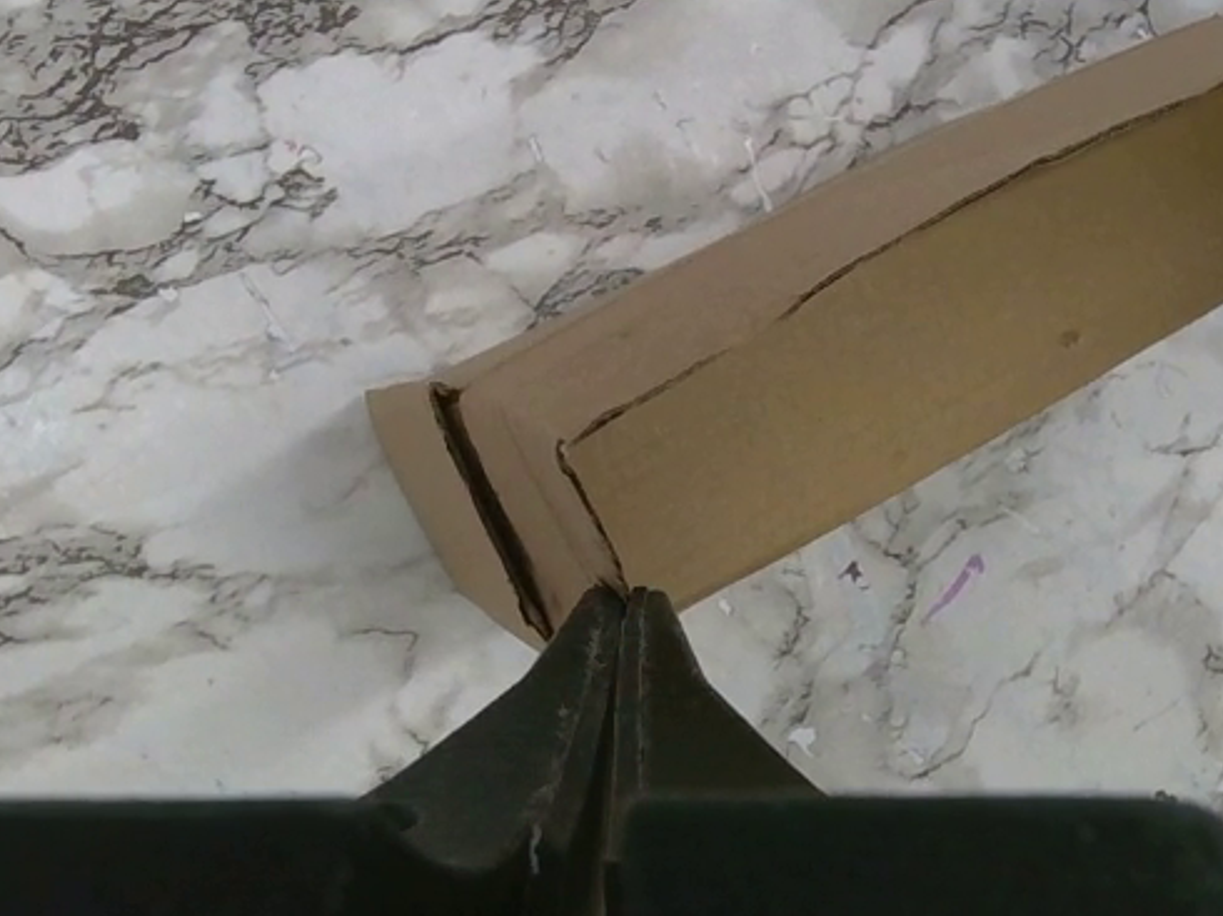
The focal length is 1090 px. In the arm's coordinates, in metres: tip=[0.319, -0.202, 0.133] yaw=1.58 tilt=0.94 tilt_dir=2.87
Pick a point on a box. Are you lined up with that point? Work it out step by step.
Box: at (695, 423)
Where the gripper would land if lowered straight down: (495, 569)
Gap right in the picture ≈ 0.016 m
Gap up in the picture ≈ 0.027 m
Picture right, in the arm's axes = (cos(yaw), sin(yaw)) = (cos(1.58), sin(1.58)) = (-0.009, 1.000)
Picture up, in the arm's axes = (-sin(yaw), cos(yaw)) = (-1.000, -0.009)
Move = gap right × picture right + gap up × picture up = 0.016 × (-0.009, 1.000) + 0.027 × (-1.000, -0.009) = (-0.027, 0.016) m
Target = tip + move = (0.319, -0.202) + (-0.027, 0.016) = (0.292, -0.186) m
Length of the move = √((-0.027)² + 0.016²) = 0.031 m
Lined up (within 0.02 m)? 0.031 ≥ 0.02, so no
